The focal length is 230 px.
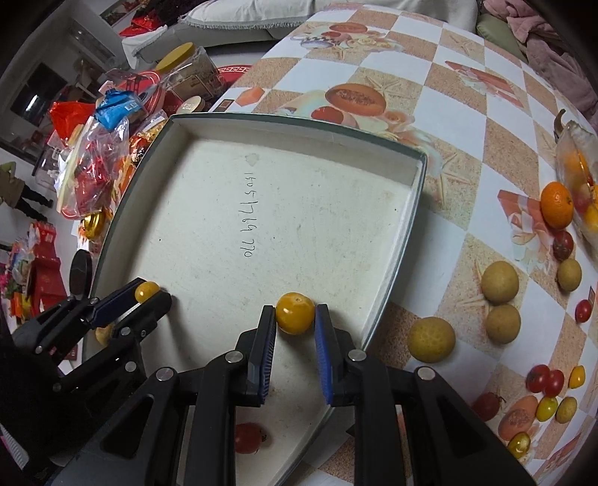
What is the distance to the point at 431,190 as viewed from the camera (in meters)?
0.128

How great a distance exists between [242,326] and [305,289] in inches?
1.83

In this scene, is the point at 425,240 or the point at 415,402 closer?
the point at 415,402

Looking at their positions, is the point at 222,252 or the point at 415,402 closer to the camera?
the point at 415,402

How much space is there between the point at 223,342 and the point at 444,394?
129 mm

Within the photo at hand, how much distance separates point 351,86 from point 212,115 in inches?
4.83

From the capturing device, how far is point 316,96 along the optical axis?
16.5cm

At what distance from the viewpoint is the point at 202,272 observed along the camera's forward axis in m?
0.152

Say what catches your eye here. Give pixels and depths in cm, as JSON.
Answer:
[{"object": "checked bench", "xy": [467, 123], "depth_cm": 12.6}]

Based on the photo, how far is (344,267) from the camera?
130 mm

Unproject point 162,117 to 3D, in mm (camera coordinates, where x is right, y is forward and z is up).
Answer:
(-310, 408, 327)

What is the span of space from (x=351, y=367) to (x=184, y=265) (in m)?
0.136

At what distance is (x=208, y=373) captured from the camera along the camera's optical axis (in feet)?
0.221

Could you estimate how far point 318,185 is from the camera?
0.472 feet

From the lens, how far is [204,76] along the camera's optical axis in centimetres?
38.5

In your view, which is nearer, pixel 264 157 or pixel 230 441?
pixel 230 441

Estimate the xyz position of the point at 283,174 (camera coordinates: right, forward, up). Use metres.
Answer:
(-0.007, 0.152, 0.056)

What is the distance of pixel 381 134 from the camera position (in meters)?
0.144
